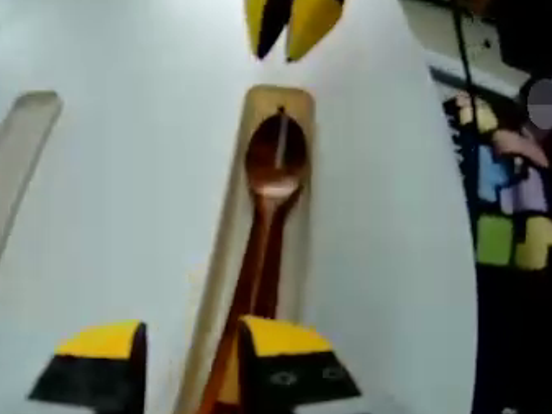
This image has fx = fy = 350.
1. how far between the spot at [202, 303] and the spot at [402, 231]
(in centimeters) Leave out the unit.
13.3
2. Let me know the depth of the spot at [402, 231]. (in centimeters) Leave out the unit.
21.6
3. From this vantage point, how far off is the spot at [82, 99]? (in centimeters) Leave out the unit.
25.4
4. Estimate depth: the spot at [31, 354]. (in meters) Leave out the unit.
0.150
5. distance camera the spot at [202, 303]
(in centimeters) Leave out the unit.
18.1
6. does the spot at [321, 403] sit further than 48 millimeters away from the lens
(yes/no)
Yes.
